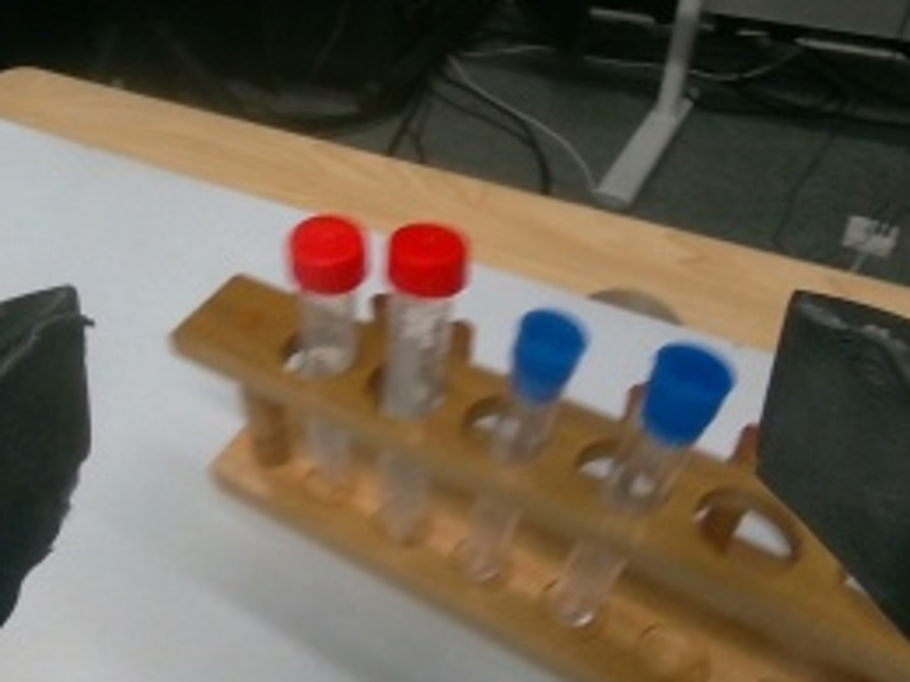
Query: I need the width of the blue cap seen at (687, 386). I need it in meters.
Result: 0.014
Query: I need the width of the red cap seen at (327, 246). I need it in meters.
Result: 0.018
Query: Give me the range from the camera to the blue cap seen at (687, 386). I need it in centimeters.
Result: 15.7
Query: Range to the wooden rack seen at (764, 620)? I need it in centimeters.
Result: 16.6
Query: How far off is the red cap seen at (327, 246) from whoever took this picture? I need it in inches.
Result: 7.5
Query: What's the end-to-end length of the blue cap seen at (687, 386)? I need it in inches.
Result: 0.9
